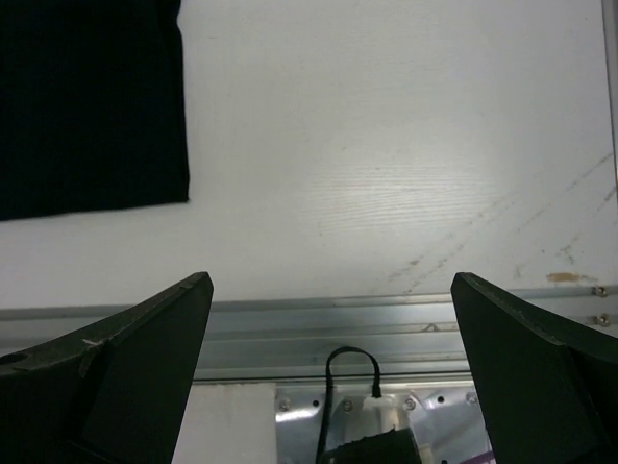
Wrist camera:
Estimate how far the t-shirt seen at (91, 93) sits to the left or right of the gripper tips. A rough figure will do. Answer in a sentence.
The lateral move that lines the hand up with the t-shirt seen at (91, 93) is 25 cm left.
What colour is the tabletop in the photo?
White
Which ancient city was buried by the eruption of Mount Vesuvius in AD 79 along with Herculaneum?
Pompeii was buried by the eruption along with Herculaneum.
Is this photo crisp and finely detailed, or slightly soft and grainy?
Slightly soft and grainy
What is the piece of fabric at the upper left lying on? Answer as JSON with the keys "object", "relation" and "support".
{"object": "fabric", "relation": "on", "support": "tabletop"}
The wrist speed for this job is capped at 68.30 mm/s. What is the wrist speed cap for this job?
68.30 mm/s
